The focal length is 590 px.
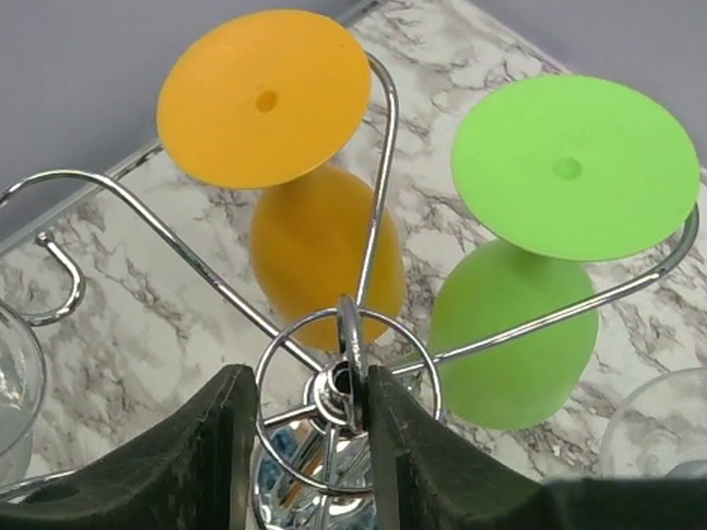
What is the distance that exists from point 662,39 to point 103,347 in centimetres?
57.9

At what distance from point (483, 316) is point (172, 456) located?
0.192 meters

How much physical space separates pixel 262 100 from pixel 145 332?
0.368 m

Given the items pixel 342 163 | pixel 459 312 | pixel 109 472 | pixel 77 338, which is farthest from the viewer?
pixel 342 163

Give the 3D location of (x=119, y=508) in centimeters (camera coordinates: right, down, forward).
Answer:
(-2.4, 2.5, 5.9)

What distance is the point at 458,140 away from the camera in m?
0.195

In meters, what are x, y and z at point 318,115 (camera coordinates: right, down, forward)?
(-0.012, -0.049, 0.195)

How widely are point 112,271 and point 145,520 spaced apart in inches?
20.47

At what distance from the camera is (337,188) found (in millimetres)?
267

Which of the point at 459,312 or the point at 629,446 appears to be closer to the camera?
the point at 459,312

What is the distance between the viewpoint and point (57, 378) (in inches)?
19.47

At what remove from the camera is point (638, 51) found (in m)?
0.587

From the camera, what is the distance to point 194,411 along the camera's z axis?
0.103 meters

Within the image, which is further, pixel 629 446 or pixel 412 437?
pixel 629 446

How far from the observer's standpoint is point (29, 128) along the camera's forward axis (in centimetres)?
53.3

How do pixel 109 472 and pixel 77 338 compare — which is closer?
pixel 109 472

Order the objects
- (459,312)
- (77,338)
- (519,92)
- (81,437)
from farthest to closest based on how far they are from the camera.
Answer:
(77,338), (81,437), (459,312), (519,92)

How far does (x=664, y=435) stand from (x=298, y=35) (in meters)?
0.445

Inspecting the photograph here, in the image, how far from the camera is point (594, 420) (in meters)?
0.488

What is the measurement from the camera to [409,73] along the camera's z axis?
0.649m

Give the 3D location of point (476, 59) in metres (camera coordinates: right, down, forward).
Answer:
(0.133, -0.223, 0.659)

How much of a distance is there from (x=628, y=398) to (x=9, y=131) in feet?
1.925

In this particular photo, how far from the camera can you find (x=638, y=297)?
0.538m
